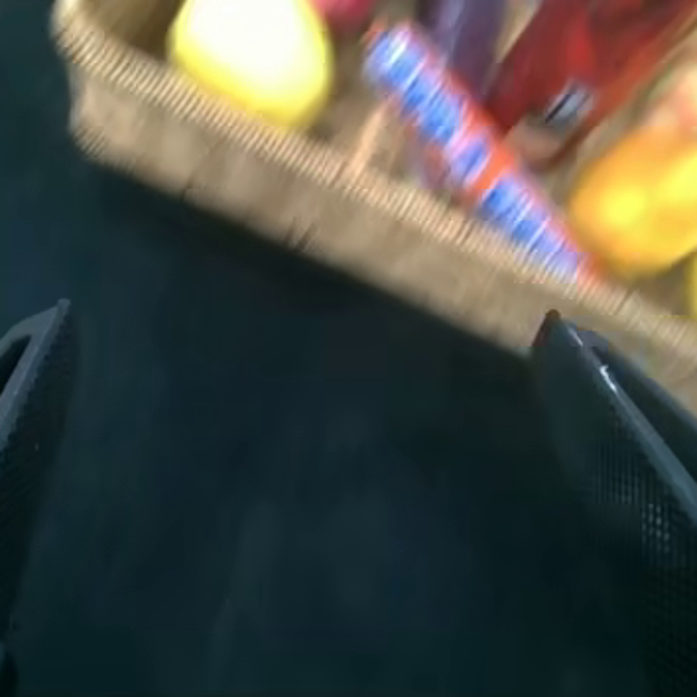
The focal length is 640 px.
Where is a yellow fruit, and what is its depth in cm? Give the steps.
Position in the image: (251, 46)
Edge pixels: (174, 63), (331, 63)
Apparent size = 331 − 174 = 157 px
Physical size ≈ 7.3 cm
Depth = focal length × physical size / apparent size = 640 × 7.3 / 157 = 29.8 cm
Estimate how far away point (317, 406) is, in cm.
30.2
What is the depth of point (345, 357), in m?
0.310
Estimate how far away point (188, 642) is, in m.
0.268
